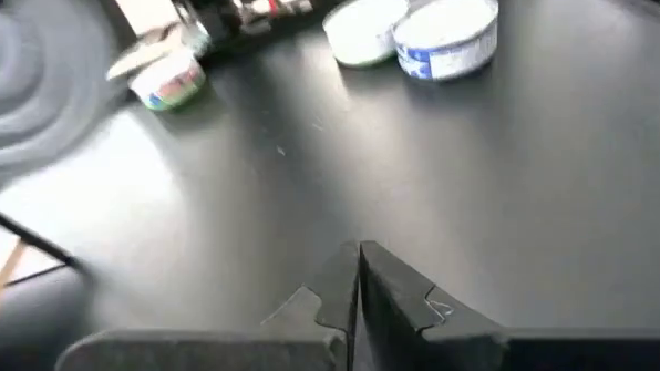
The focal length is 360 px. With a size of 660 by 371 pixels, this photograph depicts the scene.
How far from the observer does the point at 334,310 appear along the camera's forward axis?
0.063 metres

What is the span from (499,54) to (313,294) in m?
0.302

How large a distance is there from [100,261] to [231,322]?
0.153 m

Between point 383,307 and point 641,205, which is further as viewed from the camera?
point 641,205

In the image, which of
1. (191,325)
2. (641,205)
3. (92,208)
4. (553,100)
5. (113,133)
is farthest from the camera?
(113,133)

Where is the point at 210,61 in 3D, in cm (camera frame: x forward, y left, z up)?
(49.0, 16.3, 16.9)

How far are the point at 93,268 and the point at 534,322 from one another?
0.314 meters

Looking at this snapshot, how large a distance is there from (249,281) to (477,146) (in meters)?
0.176

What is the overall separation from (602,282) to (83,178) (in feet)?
1.516

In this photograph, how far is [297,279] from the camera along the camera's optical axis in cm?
22.0

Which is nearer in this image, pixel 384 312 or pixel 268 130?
pixel 384 312

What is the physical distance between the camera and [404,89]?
0.312m

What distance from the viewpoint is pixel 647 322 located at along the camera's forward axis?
151 mm

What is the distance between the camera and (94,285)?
0.900ft

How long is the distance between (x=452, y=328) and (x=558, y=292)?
0.146 metres

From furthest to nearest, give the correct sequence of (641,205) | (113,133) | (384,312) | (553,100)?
(113,133), (553,100), (641,205), (384,312)

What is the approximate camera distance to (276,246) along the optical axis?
0.243 metres

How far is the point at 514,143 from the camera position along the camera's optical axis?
0.236 meters

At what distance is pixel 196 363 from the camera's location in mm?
35

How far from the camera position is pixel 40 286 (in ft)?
0.966

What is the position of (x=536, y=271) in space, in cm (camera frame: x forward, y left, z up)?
(17.8, -10.3, -4.3)

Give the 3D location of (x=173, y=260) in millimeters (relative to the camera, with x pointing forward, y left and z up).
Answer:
(264, 117, -56)

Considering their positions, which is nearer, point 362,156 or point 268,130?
point 362,156
